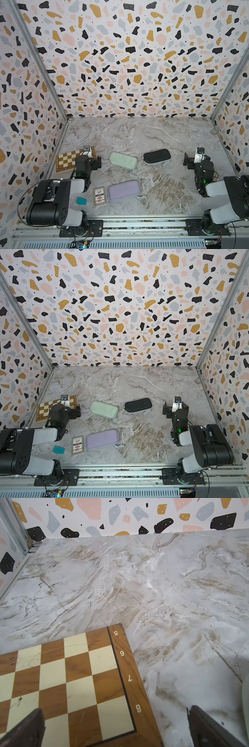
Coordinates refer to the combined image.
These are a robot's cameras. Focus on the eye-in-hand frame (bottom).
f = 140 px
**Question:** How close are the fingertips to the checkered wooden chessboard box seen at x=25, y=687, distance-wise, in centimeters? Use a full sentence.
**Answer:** The straight-line distance between the gripper tips and the checkered wooden chessboard box seen at x=25, y=687 is 9.9 cm.

